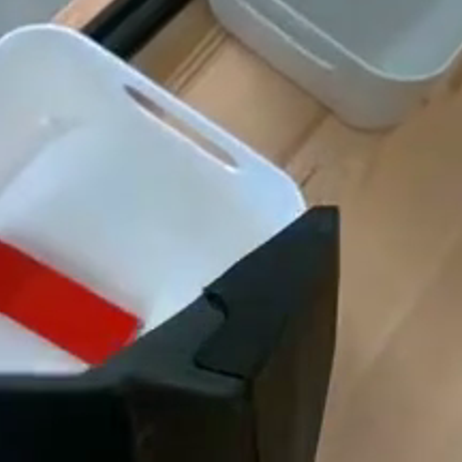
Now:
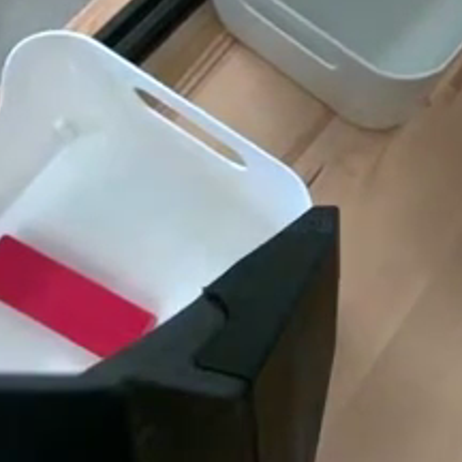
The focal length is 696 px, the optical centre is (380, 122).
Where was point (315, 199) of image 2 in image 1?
[309, 201]
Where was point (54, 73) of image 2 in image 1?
[39, 69]
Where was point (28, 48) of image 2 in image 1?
[13, 42]
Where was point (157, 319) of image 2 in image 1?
[146, 321]
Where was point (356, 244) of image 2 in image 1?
[353, 246]
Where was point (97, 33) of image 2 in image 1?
[86, 25]
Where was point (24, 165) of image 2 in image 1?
[8, 162]
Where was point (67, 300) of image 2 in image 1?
[51, 302]
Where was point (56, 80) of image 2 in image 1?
[42, 75]
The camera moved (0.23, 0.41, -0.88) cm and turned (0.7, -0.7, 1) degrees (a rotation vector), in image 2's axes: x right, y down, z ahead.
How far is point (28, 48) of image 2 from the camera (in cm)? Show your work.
Match in image 1: (13, 42)
Lens distortion: small
Corrected for the turn = (13, 42) rotated by (-0.7, 0.7, -1) degrees = (23, 57)
Shift in y = 57 - 48 = 9 px, too small to triangulate
Estimated depth ~ 26.8 cm
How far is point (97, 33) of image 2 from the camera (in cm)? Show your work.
Match in image 1: (86, 25)
Lens distortion: small
Corrected for the turn = (86, 25) rotated by (-0.7, 0.7, -1) degrees = (95, 39)
Shift in y = 39 - 33 = 6 px, too small to triangulate
Estimated depth ~ 33.9 cm
